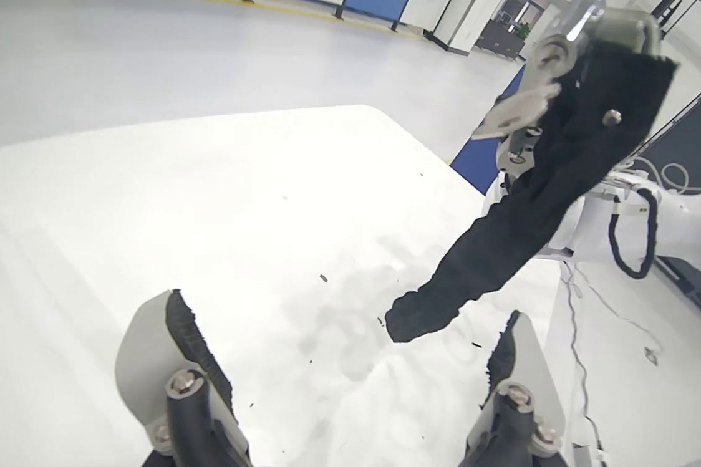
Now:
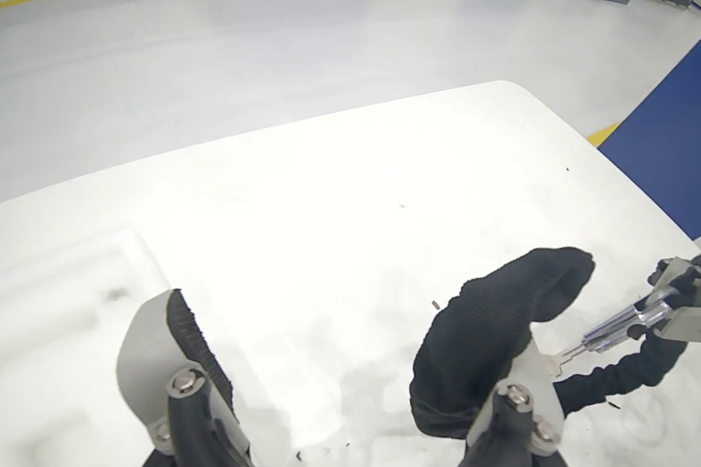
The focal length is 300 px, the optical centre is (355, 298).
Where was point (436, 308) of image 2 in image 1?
[325, 283]
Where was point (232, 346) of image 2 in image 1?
[115, 332]
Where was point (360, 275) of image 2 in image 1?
[251, 258]
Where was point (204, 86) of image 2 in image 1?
[60, 101]
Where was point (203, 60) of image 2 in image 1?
[59, 74]
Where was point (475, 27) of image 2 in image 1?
[343, 66]
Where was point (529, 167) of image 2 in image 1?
[392, 173]
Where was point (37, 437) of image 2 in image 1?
out of view
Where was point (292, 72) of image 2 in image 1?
[164, 91]
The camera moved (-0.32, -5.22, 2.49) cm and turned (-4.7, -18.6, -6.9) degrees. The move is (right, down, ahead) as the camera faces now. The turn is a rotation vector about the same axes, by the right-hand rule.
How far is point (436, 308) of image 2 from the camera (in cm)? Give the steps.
Same point in image 1: (325, 283)
Lens distortion: small
With the camera's turn undone = (325, 283) rotated by (4.7, 18.6, 6.9) degrees = (427, 260)
Parallax in y = 260 - 308 = -48 px
Pixels from centre = 260 - 298 = -38 px
Depth = (focal length * move down - pixels from centre * move ahead) / parallax = (300 * (-5.22) - (-38) * 2.49) / (-48) = (-1566 - (-94.62)) / (-48) = -1471.38 / (-48) = 30.7 cm
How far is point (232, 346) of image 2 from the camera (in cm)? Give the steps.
Same point in image 1: (115, 332)
Lens distortion: too large to triangulate
Depth ≈ 24.8 cm
